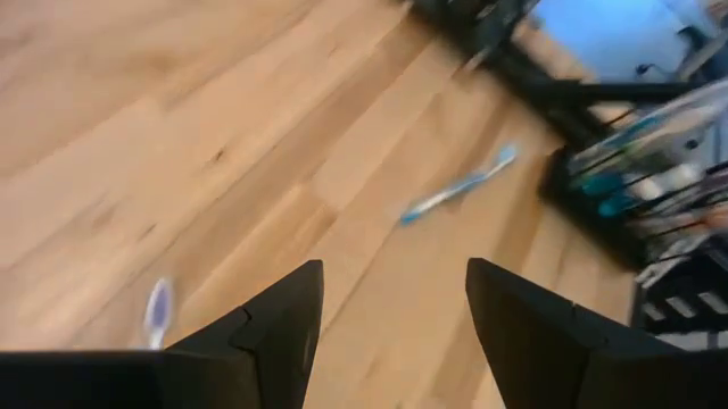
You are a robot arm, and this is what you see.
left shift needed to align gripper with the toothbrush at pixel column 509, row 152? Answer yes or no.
No.
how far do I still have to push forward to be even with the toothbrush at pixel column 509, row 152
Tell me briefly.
Approx. 326 mm.
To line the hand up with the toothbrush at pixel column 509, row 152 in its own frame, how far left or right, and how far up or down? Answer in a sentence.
It's 154 mm right and 30 mm down in the gripper's frame.
